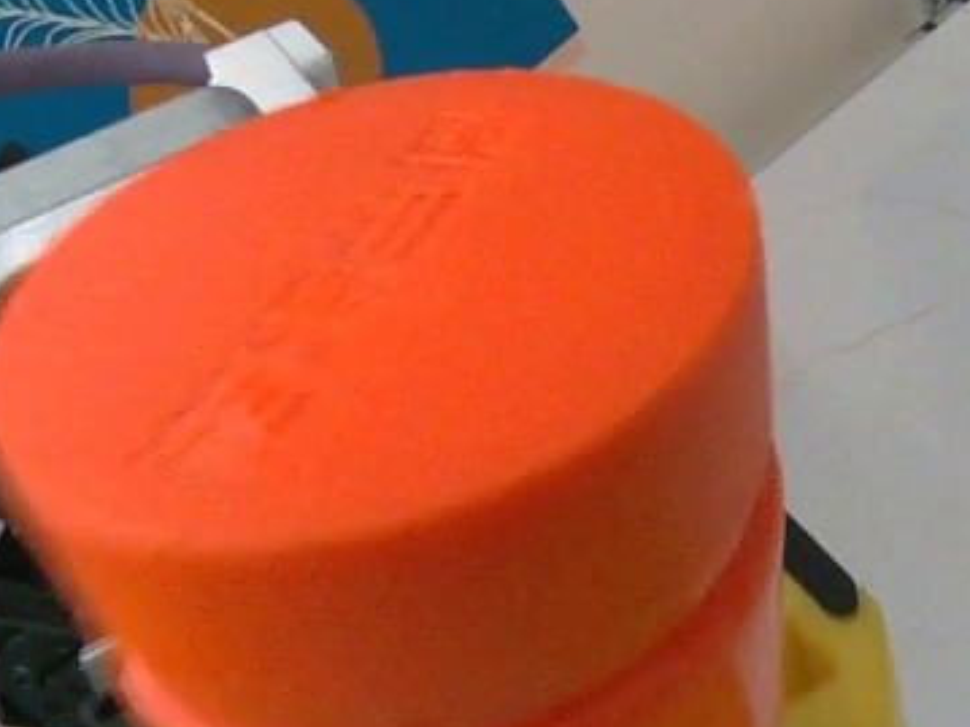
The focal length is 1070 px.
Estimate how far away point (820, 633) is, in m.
0.127
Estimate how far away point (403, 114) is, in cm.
7.5
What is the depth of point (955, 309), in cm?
52.8
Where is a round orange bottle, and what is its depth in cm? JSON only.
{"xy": [374, 417], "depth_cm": 5.4}
